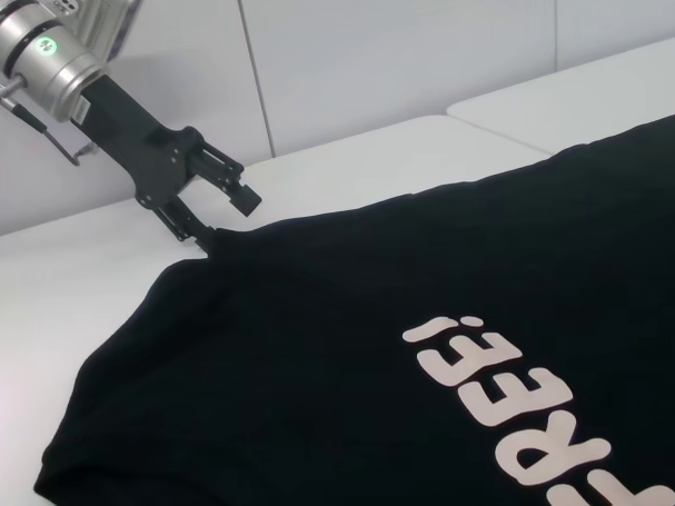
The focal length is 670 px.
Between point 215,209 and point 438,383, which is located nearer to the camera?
point 438,383

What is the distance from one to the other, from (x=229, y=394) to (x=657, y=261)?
27.9cm

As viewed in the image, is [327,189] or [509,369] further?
[327,189]

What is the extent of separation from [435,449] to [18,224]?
537 millimetres

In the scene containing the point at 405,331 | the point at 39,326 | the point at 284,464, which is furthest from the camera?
the point at 39,326

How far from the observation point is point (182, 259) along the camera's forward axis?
55.4 cm

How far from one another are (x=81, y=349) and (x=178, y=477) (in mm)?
165

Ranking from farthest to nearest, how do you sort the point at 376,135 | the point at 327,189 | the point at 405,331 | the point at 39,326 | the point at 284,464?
the point at 376,135 > the point at 327,189 > the point at 39,326 > the point at 405,331 > the point at 284,464

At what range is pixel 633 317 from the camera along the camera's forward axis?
0.384 metres

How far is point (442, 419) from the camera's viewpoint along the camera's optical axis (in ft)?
1.095

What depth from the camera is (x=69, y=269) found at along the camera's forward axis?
573mm

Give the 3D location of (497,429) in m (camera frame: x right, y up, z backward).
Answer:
(0.076, -0.084, -0.322)

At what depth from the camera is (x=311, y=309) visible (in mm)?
438

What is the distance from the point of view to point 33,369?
0.443 m

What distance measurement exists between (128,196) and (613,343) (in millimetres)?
522

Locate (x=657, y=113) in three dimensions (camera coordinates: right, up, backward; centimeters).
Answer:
(31.7, 13.8, -66.7)

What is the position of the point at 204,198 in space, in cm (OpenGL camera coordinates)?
(-13.2, 5.4, -66.7)

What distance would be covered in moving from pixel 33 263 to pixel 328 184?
272 millimetres

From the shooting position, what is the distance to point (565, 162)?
593 millimetres

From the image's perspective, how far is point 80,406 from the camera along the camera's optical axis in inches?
15.38

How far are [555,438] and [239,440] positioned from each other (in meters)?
0.153

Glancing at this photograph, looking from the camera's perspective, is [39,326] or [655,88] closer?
[39,326]

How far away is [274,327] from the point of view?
0.427 metres
